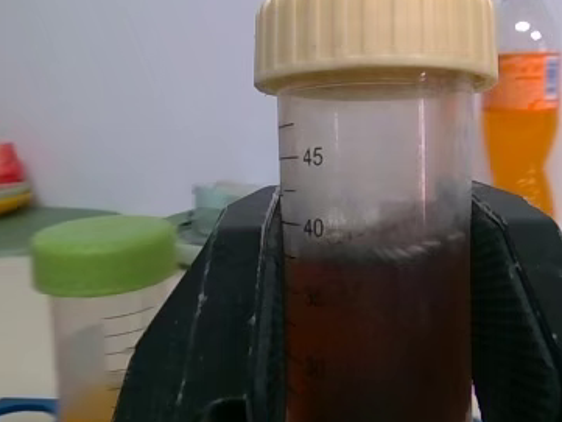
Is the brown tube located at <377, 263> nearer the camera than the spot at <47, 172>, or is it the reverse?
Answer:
the brown tube located at <377, 263>
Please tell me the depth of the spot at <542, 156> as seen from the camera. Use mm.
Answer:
~468 millimetres
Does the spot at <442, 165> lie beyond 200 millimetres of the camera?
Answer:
no
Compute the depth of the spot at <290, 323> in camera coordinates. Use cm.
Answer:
~8.5 centimetres
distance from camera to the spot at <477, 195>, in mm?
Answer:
~86 millimetres
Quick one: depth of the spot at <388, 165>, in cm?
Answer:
~7.6 centimetres
